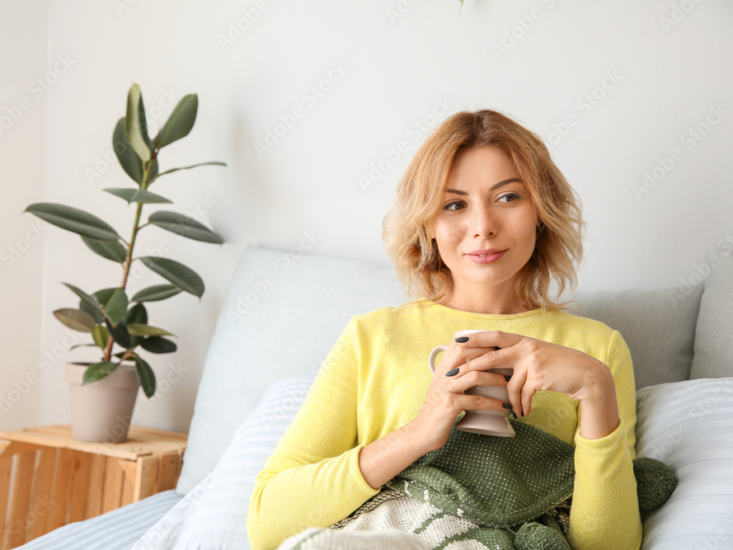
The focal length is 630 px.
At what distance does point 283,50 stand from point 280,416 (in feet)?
3.93

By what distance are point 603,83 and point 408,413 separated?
38.9 inches

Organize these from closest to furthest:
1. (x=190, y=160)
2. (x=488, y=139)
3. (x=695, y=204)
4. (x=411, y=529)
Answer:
(x=411, y=529) < (x=488, y=139) < (x=695, y=204) < (x=190, y=160)

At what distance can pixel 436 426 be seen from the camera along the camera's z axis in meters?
0.91

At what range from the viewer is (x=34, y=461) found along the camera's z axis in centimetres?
196

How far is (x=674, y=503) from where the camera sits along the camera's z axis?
3.01 feet

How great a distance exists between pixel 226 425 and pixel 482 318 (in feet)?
2.51

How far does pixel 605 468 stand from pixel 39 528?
1.92 meters

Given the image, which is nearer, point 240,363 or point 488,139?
point 488,139

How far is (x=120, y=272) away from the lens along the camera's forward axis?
2.20m

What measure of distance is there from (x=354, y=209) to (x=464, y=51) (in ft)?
1.71

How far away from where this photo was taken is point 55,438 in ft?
5.83

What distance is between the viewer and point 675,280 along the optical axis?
1482 millimetres

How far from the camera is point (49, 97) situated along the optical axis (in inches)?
90.6

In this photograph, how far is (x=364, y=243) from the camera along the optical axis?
5.95 feet

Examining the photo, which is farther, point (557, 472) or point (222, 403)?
point (222, 403)

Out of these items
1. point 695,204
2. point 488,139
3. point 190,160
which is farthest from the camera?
point 190,160

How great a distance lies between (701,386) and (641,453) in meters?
0.14

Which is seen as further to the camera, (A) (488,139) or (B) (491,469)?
(A) (488,139)

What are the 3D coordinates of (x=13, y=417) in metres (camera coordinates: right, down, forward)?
(-1.24, 0.50, 2.20)

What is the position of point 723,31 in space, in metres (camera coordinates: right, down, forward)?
(0.81, -0.55, 1.46)

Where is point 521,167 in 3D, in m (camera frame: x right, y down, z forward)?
(0.27, -0.19, 1.13)

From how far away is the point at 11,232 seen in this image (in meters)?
2.17
